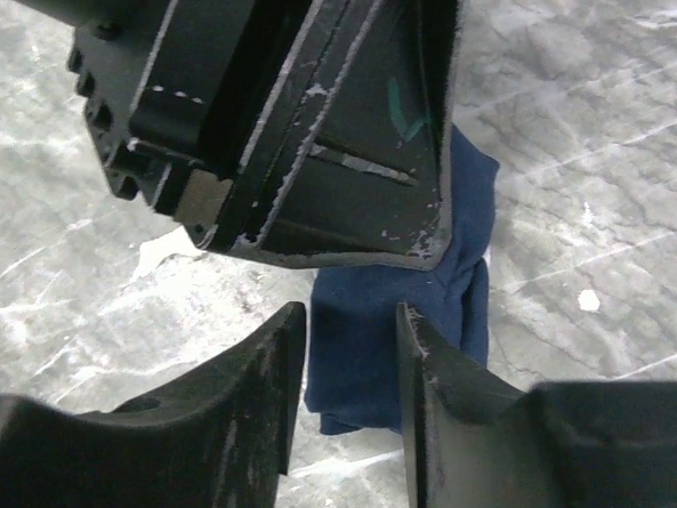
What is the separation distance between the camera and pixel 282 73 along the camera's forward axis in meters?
0.08

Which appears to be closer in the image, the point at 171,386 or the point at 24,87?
the point at 171,386

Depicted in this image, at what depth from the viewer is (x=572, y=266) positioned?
0.538 feet

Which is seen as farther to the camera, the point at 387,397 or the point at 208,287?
the point at 208,287

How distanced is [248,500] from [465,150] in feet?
0.39

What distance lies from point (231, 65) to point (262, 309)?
0.381ft

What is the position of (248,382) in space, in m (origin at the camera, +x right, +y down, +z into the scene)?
(-0.016, 0.024, 0.092)

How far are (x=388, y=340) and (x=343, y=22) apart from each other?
3.82 inches

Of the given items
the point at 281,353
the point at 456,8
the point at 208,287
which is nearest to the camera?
the point at 456,8

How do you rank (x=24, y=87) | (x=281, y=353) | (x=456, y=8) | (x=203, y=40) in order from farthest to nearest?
1. (x=24, y=87)
2. (x=281, y=353)
3. (x=456, y=8)
4. (x=203, y=40)

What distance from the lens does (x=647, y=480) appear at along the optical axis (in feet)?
0.10

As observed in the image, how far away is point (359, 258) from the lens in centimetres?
12.4

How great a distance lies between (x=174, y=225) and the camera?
0.20m

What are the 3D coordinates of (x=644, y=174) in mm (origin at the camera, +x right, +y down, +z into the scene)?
(104, -27, 160)

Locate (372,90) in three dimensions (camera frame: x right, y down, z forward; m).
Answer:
(0.007, -0.034, 0.104)

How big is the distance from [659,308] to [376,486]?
0.376ft

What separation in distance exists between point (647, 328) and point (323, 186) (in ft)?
0.41

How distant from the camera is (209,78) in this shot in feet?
0.25

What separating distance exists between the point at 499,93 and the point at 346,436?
13.4cm

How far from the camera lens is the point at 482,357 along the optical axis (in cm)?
16.4

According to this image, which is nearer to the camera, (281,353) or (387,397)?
(281,353)

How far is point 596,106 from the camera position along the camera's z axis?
0.540ft

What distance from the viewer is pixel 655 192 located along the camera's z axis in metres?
0.16
